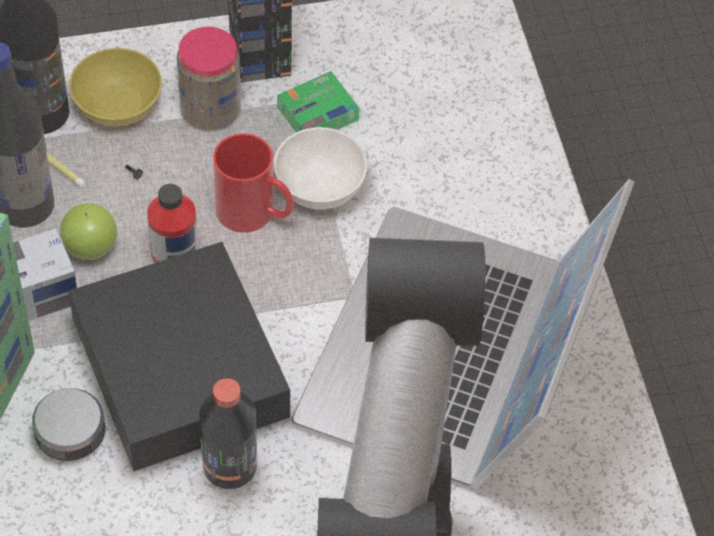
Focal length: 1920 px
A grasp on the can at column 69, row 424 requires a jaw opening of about 0.08 m.
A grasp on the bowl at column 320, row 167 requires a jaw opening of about 0.12 m.
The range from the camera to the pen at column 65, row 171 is 2.51 m.
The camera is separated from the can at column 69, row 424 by 2.28 m.
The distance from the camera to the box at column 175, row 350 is 2.30 m.
